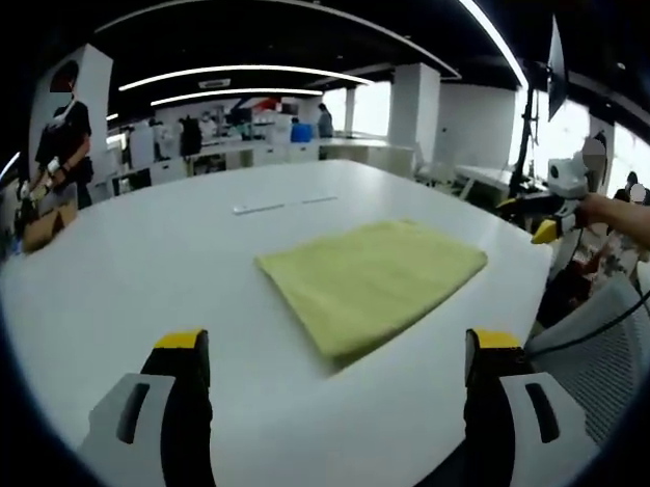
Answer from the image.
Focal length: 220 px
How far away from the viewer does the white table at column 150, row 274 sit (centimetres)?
Its depth is about 27.9 cm.
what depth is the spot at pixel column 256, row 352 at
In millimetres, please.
Close to 196 mm.
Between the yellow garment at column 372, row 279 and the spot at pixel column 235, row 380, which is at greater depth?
That's the yellow garment at column 372, row 279.
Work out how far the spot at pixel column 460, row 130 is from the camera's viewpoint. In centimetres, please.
I'd say 374.2 cm.
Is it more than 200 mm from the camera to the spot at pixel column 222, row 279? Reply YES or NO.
YES
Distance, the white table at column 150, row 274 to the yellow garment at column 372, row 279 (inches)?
Estimated: 14.2 in.
